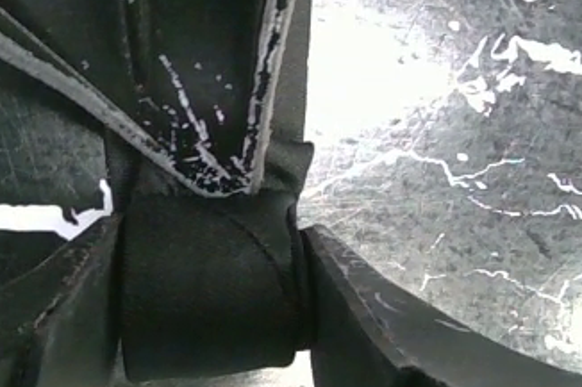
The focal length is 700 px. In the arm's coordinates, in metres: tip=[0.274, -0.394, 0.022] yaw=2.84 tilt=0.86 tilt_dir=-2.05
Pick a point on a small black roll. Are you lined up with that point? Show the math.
Small black roll: pixel (206, 277)
Going straight down, the gripper lands at: (211, 239)
Error right in the picture ≈ -0.004 m
Error up in the picture ≈ -0.004 m
Picture right, in the arm's axes = (cos(yaw), sin(yaw)) = (cos(2.84), sin(2.84)) = (-0.955, 0.297)
Picture up, in the arm's axes = (-sin(yaw), cos(yaw)) = (-0.297, -0.955)
Move = error right × picture right + error up × picture up = -0.004 × (-0.955, 0.297) + (-0.004) × (-0.297, -0.955) = (0.005, 0.003) m
Goal = tip + move = (0.274, -0.394) + (0.005, 0.003) = (0.279, -0.391) m
Length of the move = √(0.005² + 0.003²) = 0.006 m
Lined up (within 0.02 m)? 0.006 < 0.02, so yes
